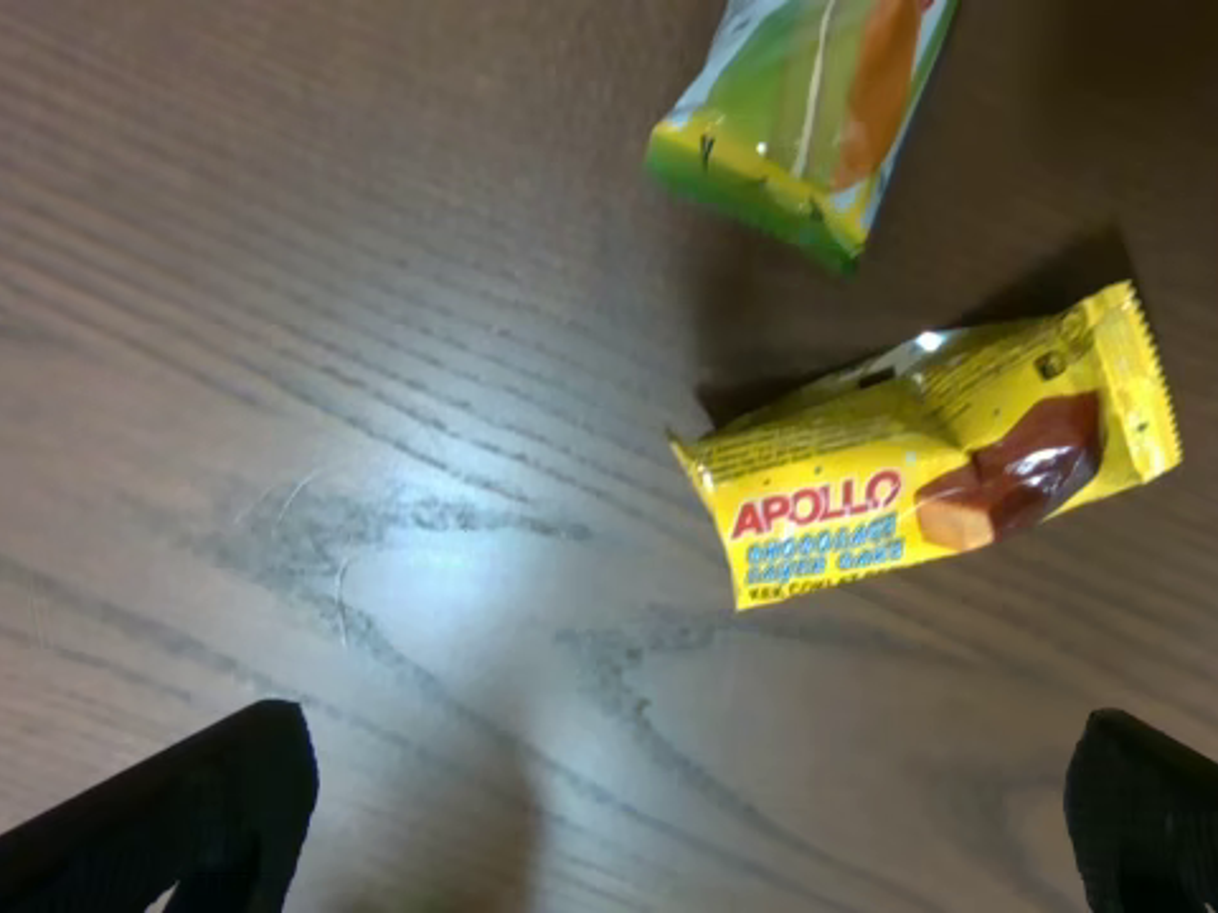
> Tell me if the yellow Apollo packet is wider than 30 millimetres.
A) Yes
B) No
A
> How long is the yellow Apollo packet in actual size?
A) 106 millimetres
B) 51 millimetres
A
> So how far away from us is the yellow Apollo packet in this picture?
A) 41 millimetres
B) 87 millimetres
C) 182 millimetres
C
